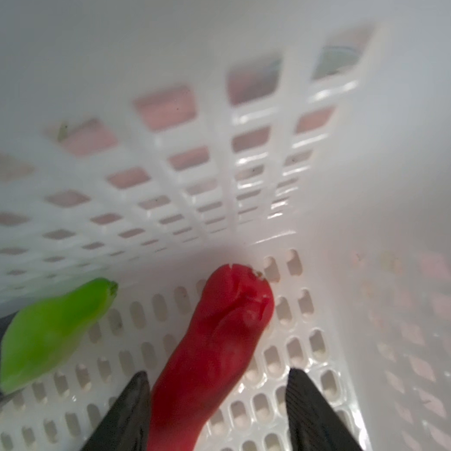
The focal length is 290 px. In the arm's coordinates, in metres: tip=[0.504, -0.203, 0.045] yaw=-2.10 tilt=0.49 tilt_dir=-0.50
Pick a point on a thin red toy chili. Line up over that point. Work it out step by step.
Thin red toy chili: pixel (209, 361)
Going straight down, the gripper lands at: (214, 371)
Error right in the picture ≈ -0.002 m
Error up in the picture ≈ 0.003 m
Picture right, in the arm's axes = (cos(yaw), sin(yaw)) = (cos(-2.10), sin(-2.10)) = (-0.505, -0.863)
Picture up, in the arm's axes = (-sin(yaw), cos(yaw)) = (0.863, -0.505)
Move = error right × picture right + error up × picture up = -0.002 × (-0.505, -0.863) + 0.003 × (0.863, -0.505) = (0.004, 0.000) m
Goal = tip + move = (0.504, -0.203) + (0.004, 0.000) = (0.508, -0.203) m
Length of the move = √(0.004² + 0.000²) = 0.004 m
Already lined up (within 0.02 m)? 0.004 < 0.02, so yes
